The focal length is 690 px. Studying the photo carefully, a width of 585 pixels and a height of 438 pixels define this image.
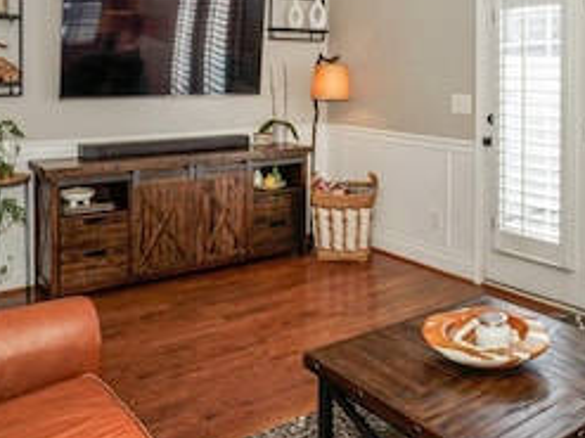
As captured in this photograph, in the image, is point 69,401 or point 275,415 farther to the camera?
point 275,415

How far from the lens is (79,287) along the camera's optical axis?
183 inches

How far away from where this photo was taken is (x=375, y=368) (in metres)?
2.27

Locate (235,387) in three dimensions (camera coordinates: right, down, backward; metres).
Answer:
(-0.22, 0.72, -3.32)

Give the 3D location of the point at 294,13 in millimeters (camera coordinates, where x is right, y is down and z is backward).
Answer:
(26, -1680, -5512)

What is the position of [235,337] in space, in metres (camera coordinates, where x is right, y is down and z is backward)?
(-0.26, 0.59, -3.88)

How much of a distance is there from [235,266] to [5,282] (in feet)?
4.65

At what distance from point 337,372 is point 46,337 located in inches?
34.3

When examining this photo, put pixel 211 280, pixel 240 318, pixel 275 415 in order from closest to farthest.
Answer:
pixel 275 415, pixel 240 318, pixel 211 280

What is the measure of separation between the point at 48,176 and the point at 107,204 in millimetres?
416

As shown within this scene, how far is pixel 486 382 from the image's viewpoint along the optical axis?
2127 mm

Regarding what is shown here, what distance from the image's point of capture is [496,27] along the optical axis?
4122 millimetres

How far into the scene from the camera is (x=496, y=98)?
4232mm

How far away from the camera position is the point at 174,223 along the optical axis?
4844mm

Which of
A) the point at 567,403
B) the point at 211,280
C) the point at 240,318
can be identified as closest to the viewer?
the point at 567,403

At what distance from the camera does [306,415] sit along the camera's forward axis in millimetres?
2987

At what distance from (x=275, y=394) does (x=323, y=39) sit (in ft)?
11.0

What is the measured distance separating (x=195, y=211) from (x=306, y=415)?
2.21 metres

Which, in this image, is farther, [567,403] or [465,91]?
[465,91]

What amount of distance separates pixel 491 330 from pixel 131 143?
341 centimetres

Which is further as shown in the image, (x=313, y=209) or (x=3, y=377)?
(x=313, y=209)

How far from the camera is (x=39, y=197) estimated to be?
4777mm

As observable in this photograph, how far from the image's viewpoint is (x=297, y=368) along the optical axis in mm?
3456
